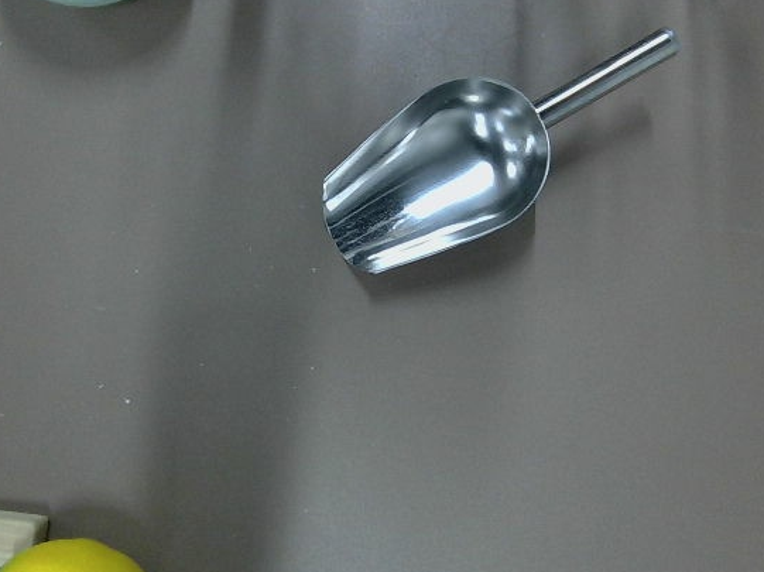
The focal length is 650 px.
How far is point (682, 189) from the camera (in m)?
0.432
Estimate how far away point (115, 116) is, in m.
0.440
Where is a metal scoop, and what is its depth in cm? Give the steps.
Position in the image: (455, 165)
Edges: (474, 78), (534, 198)
Apparent span = √((534 − 474)² + (198 − 78)²) = 134 px
True span ≈ 8.3 cm
Depth = focal length × true span ÷ apparent span = 650 × 8.3 ÷ 134 = 40.3 cm
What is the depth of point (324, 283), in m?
0.423
